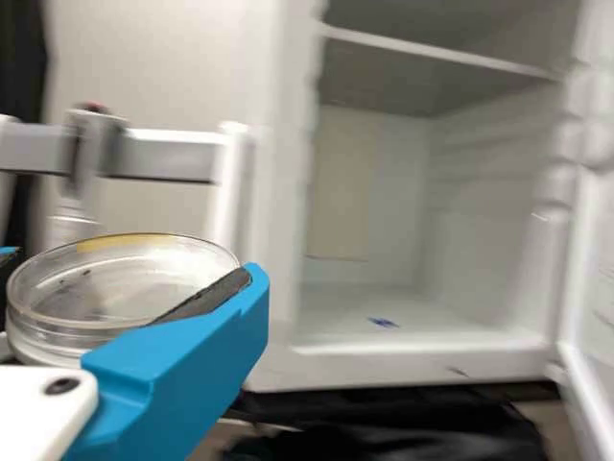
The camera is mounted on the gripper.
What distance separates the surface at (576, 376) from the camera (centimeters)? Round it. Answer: I'd say 37 cm.
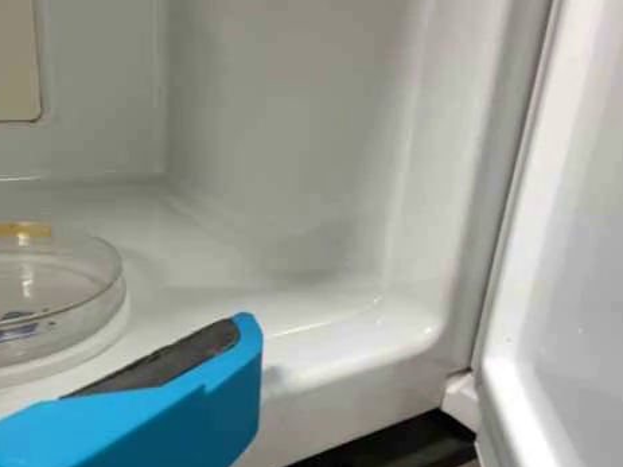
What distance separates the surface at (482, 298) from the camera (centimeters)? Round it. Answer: I'd say 24 cm.
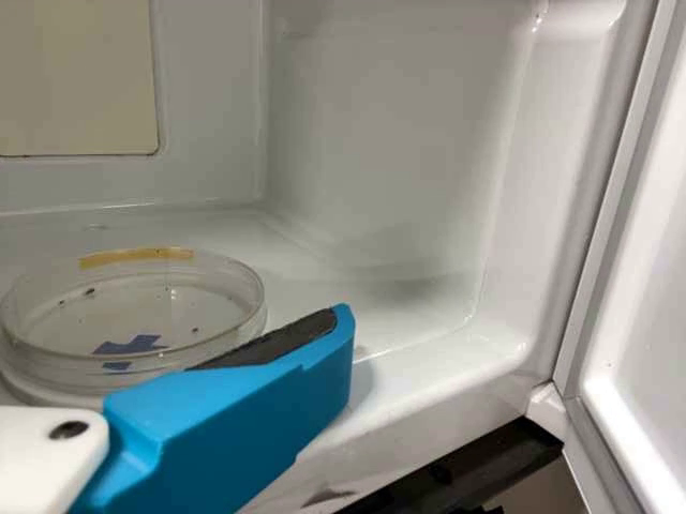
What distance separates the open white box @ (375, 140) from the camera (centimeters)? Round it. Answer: I'd say 28 cm.
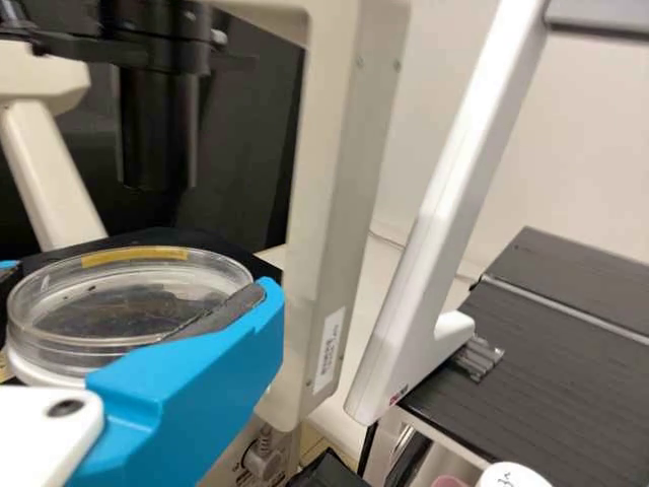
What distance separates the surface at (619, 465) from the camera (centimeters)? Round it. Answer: I'd say 27 cm.
